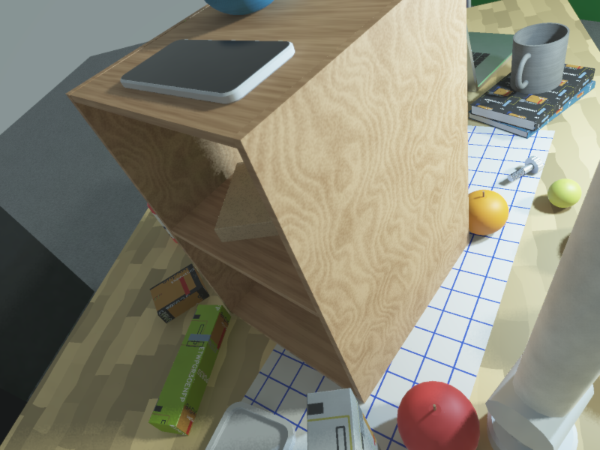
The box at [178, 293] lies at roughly 68.9 centimetres from the camera.
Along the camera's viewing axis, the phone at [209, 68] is 30.8 centimetres out.
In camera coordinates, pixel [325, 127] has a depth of 28.9 centimetres.
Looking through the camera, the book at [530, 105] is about 74.8 centimetres away.
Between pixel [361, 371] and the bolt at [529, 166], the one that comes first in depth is pixel [361, 371].
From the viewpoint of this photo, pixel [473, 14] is 114.6 centimetres away.
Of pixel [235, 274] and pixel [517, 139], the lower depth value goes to pixel [235, 274].
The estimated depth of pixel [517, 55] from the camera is 74.5 centimetres.
